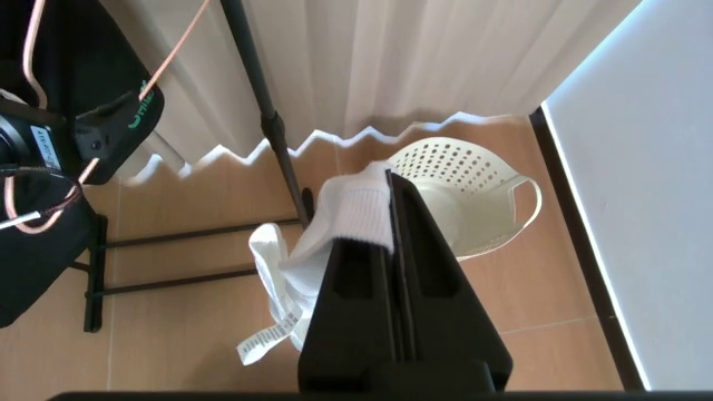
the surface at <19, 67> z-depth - 48.3 centimeters
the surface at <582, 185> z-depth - 133.4 centimeters
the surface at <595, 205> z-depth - 128.9 centimeters
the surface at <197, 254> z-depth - 133.7 centimeters
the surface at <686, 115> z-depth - 93.8 centimeters
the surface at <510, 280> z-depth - 138.3 centimeters
